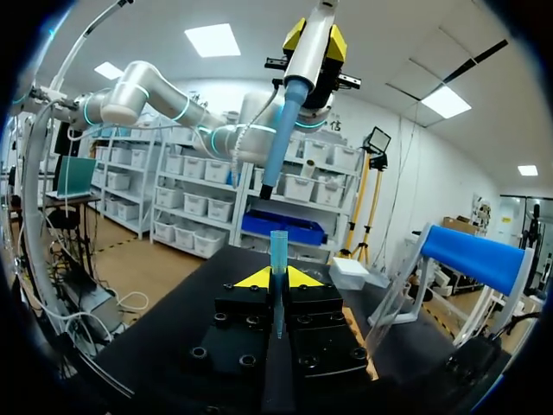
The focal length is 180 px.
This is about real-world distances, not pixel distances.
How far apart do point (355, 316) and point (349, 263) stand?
241mm

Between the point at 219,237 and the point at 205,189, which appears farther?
the point at 205,189

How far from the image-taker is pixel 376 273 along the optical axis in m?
0.606

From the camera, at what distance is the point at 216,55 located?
172.6cm

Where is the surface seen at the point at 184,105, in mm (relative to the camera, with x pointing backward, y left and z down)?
(-483, 319, -325)

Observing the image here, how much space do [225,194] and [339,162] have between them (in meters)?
1.492

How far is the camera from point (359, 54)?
134.6 cm

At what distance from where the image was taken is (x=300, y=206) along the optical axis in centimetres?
240.4

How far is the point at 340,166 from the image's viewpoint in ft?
6.020

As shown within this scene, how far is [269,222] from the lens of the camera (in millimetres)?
1830

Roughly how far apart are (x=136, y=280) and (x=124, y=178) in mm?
1970

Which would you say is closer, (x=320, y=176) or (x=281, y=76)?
(x=320, y=176)

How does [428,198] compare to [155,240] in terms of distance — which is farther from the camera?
[428,198]

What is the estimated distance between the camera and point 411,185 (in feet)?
7.565

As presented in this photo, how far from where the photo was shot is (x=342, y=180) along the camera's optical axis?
1727 mm

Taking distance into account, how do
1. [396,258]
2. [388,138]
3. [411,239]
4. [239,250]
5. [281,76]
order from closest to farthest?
1. [239,250]
2. [388,138]
3. [411,239]
4. [281,76]
5. [396,258]

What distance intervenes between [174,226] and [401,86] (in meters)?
3.358

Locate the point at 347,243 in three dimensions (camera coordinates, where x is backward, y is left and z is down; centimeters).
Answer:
(-175.1, -69.0, 41.7)

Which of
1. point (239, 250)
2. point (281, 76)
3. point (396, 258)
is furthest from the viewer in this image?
point (396, 258)

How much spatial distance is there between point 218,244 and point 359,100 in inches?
109.80

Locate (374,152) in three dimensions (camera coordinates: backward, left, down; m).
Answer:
(-1.654, -0.970, -0.515)

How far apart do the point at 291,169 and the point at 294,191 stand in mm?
544

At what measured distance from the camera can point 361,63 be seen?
4.853ft
